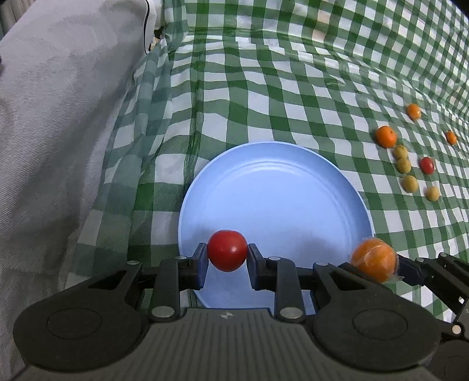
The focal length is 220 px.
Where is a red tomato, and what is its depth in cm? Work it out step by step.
Location: (227, 251)
Endpoints: (227, 229), (227, 272)
Apparent size = 272 - 229 = 43 px
Physical size ≈ 2.9 cm
Distance = focal length × physical size / apparent size = 220 × 2.9 / 43 = 14.8 cm
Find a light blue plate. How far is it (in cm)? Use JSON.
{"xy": [278, 190], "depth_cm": 22.6}
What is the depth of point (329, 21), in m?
0.347
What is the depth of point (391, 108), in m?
0.344
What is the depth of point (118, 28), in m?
0.199
